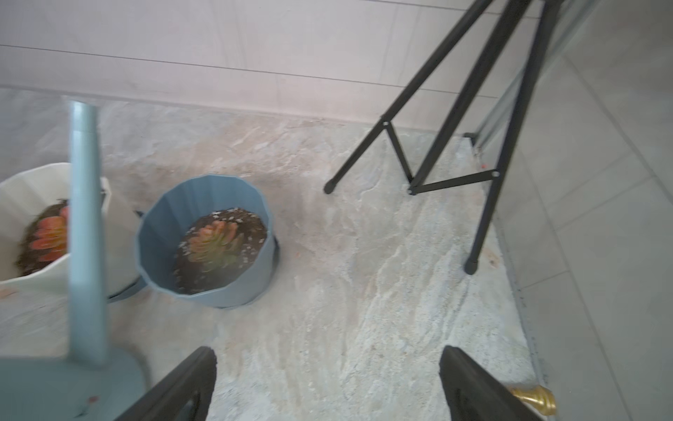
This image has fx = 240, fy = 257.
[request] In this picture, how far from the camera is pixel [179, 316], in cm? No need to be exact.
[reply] It's about 33 cm away.
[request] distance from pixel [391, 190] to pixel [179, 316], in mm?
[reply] roughly 396 mm
